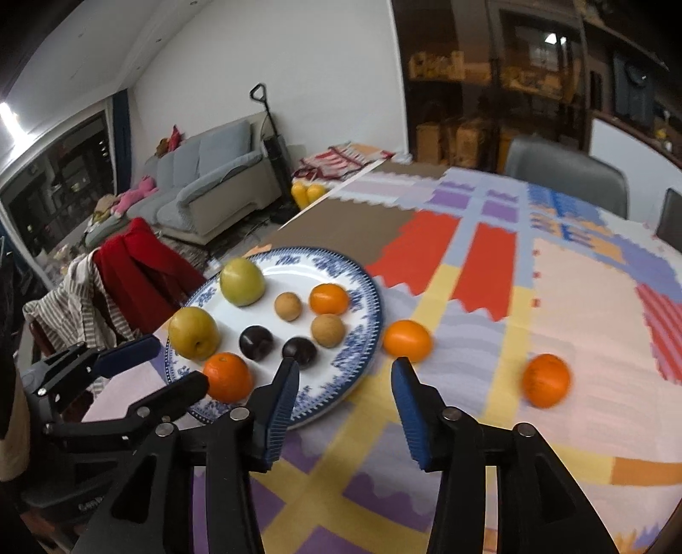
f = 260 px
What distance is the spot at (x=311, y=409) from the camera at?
16 cm

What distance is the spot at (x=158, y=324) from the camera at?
41 cm

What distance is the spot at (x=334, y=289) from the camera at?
23 cm

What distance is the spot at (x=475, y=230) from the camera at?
32 cm

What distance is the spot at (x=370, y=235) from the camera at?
33 cm

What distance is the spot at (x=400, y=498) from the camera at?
12 cm

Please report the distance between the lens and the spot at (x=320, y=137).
160 cm

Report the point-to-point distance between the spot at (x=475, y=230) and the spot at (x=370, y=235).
14 cm

